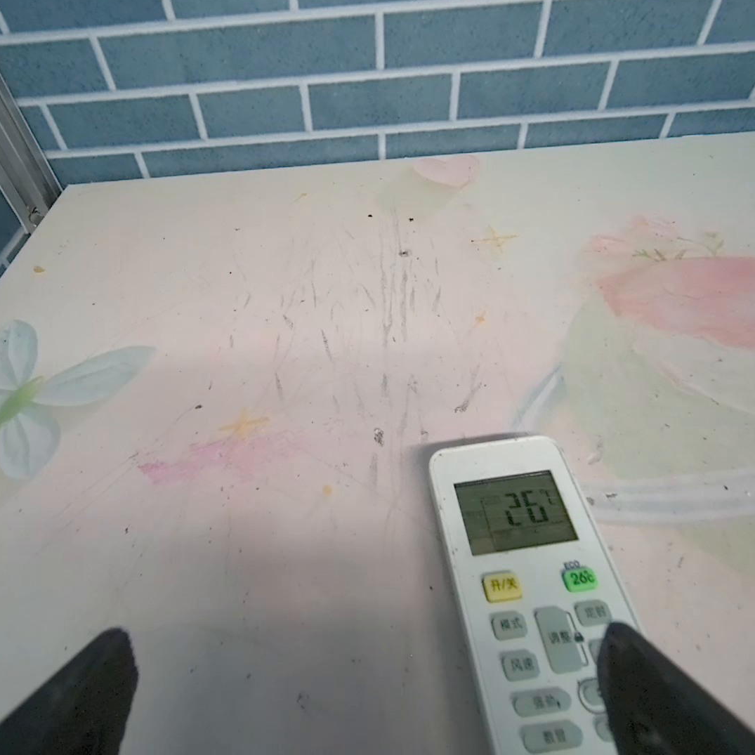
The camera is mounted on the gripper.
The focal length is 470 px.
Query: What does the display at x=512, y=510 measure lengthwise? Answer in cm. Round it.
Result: 4 cm, roughly.
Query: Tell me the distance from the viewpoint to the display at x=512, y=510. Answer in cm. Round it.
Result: Maybe 18 cm.
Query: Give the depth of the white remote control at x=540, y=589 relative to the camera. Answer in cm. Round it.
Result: 16 cm from the camera.
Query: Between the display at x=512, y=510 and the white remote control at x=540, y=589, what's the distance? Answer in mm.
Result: About 27 mm apart.
